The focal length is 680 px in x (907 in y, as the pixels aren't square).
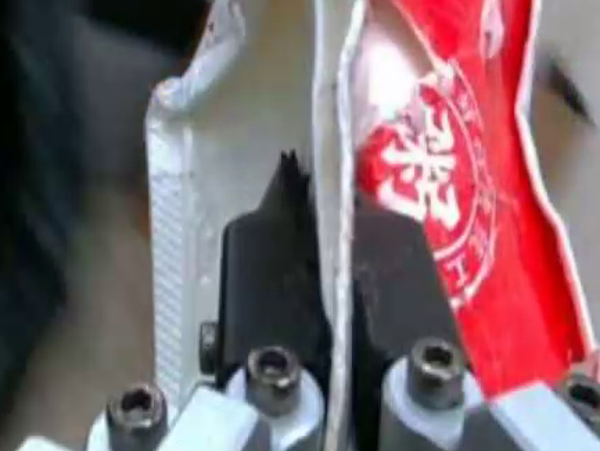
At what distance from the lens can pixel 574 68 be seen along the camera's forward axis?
96.2cm

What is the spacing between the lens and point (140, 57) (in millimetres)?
1017

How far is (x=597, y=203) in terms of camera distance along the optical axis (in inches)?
37.12

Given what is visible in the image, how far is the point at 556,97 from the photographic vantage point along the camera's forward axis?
36.64 inches

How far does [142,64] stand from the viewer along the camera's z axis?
102.2 centimetres
